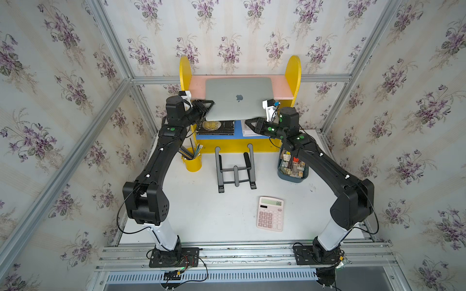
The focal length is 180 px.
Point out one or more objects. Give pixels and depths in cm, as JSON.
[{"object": "pink calculator", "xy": [271, 207], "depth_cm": 86.5}, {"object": "yellow pencil cup", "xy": [194, 165], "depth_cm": 100.8}]
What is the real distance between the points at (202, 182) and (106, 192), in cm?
43.8
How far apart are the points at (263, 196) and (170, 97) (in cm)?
65.2
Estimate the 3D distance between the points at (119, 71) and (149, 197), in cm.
75.9
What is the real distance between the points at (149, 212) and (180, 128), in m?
0.281
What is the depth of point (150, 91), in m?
1.054
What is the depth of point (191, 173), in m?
1.012
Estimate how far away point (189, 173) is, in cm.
101.7
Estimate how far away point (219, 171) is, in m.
0.942
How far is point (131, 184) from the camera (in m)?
0.458
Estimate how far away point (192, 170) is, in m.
1.024
